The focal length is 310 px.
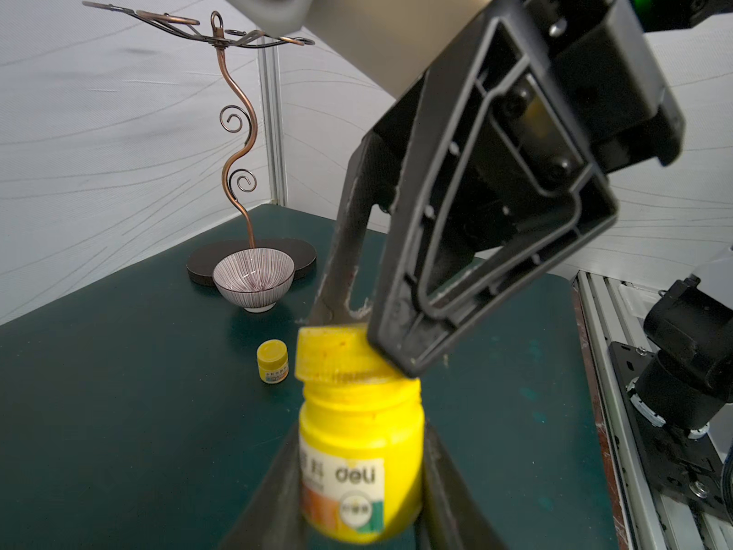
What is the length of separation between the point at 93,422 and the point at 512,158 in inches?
16.51

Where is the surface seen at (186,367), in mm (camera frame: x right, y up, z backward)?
(-213, -102, -368)

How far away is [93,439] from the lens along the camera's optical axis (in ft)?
0.97

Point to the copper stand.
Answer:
[254,126]

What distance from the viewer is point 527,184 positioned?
8.9 centimetres

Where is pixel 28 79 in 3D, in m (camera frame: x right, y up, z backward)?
(-0.419, 0.227, -0.376)

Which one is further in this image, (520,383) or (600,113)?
(520,383)

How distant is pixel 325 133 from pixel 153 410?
59.3cm

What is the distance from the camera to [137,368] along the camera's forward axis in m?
0.36

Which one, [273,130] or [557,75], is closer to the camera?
[557,75]

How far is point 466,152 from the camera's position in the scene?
0.240 feet

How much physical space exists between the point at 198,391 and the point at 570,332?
1.640 ft

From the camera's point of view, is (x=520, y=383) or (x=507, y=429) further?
(x=520, y=383)

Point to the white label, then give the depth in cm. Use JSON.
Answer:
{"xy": [350, 486], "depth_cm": 6.9}

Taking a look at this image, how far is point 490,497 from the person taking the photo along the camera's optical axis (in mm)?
274

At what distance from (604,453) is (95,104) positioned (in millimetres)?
757

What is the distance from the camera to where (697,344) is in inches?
11.07

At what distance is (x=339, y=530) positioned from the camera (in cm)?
7.0

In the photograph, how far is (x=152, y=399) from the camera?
33.3 cm
